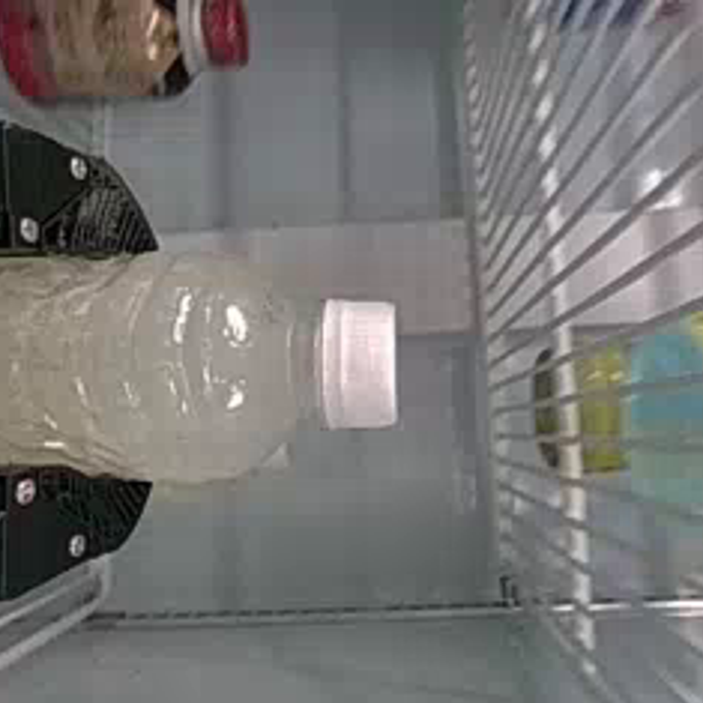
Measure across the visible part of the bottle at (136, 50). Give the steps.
True span ≈ 13.0 cm
Endpoints: (1, 50), (246, 50)
Span in the image = 246 − 1 = 245 px
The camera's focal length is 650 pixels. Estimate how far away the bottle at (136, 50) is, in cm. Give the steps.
Distance from the camera = focal length × true span ÷ span in the image = 650 × 13.0 ÷ 245 = 34.5 cm
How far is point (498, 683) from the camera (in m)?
0.310
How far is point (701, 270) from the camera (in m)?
0.467
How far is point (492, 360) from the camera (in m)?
0.453
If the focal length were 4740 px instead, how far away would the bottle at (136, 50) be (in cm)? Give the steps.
Distance from the camera = focal length × true span ÷ span in the image = 4740 × 13.0 ÷ 245 = 251.5 cm
